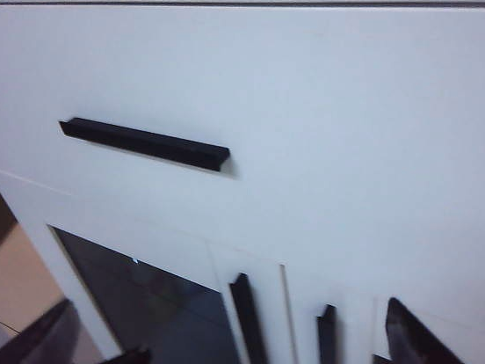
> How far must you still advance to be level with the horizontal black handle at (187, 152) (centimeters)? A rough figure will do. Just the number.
15
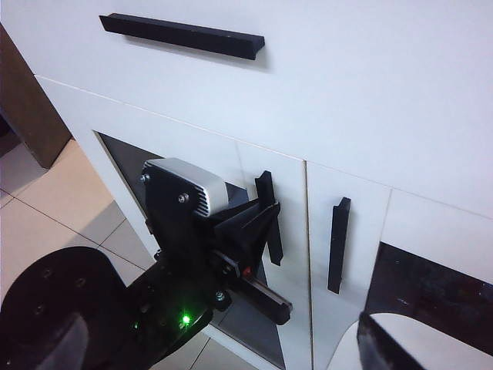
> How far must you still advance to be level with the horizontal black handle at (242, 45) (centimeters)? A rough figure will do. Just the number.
17
